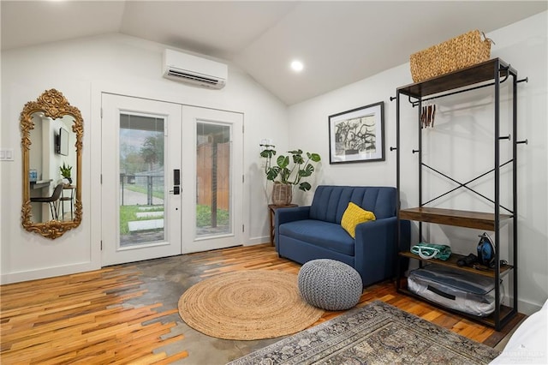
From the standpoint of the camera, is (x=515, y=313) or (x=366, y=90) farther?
(x=366, y=90)

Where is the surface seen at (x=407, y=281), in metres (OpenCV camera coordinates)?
(1.36, 1.01, 2.81)

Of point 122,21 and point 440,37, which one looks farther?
point 122,21

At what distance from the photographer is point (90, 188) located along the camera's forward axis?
3354 millimetres

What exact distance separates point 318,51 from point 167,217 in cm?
303

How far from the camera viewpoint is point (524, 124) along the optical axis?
229 cm

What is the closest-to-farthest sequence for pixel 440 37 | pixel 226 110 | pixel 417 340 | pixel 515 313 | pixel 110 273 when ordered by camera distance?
pixel 417 340
pixel 515 313
pixel 440 37
pixel 110 273
pixel 226 110

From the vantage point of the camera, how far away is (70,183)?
325cm

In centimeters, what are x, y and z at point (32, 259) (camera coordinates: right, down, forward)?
(-267, 85, 305)

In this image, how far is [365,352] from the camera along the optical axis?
1750 millimetres

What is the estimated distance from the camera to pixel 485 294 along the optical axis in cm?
213

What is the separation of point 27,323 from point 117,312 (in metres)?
0.63

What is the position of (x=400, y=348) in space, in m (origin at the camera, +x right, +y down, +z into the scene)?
(0.82, 1.07, 1.79)

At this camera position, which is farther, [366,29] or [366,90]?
[366,90]

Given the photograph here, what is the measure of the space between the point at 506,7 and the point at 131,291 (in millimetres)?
4164

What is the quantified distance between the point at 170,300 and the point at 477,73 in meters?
3.29

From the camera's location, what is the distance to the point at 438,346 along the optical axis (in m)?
1.80

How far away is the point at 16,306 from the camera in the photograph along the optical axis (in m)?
2.42

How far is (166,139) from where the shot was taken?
12.7 feet

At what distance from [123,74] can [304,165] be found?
2.92 m

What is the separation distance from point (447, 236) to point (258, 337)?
213 cm

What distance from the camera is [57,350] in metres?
1.80

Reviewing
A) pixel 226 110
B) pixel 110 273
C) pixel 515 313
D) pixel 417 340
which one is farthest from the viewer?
pixel 226 110
